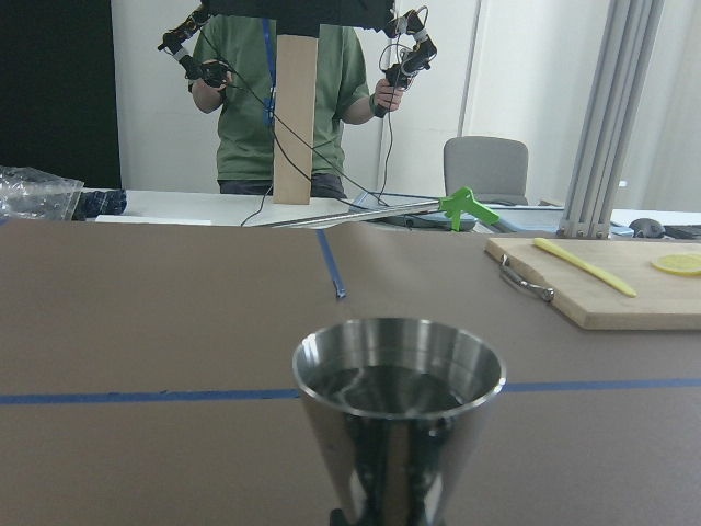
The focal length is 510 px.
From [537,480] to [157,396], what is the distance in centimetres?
25.7

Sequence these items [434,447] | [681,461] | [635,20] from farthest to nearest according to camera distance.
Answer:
[635,20] > [681,461] > [434,447]

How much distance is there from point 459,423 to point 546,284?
19.03 inches

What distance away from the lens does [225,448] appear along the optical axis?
1.025 feet

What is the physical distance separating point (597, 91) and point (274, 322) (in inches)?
21.62

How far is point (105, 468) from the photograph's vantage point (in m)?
0.289

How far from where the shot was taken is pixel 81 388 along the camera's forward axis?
0.360 metres

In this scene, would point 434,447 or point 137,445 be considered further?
point 137,445

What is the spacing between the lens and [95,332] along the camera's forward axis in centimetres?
43.8

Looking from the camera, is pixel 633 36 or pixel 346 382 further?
pixel 633 36

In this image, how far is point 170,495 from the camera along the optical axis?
0.273 m

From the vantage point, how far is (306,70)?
120.8cm

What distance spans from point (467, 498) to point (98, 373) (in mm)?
275

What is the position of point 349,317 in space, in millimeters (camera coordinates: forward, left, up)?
(512, 1, -52)

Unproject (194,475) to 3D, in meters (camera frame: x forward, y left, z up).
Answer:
(0.289, 0.089, -0.119)

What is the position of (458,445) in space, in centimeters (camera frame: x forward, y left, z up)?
(14.6, -3.1, -5.1)

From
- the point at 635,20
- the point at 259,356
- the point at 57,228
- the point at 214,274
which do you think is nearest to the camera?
the point at 259,356

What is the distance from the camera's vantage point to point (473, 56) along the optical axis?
257.9cm

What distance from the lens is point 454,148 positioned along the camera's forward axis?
83.95 inches

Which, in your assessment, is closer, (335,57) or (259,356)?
(259,356)

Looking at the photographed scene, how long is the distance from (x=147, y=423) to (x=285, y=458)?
95 mm

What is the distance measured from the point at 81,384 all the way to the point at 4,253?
33.8 cm

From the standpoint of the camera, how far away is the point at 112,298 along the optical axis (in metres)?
0.510
